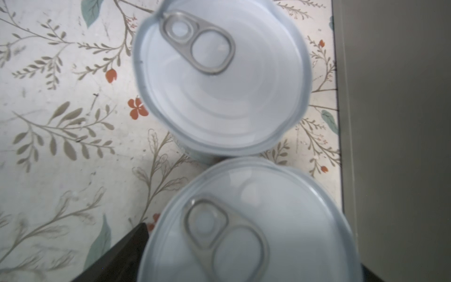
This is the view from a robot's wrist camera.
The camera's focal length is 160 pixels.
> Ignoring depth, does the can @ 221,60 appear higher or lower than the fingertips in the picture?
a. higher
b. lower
a
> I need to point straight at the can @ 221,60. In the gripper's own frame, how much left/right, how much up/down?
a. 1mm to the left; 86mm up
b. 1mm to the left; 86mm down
a
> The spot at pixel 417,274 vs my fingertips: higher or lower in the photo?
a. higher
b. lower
b
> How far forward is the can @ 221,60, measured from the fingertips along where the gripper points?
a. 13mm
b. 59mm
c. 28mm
a
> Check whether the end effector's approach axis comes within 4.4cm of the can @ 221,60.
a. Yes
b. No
b
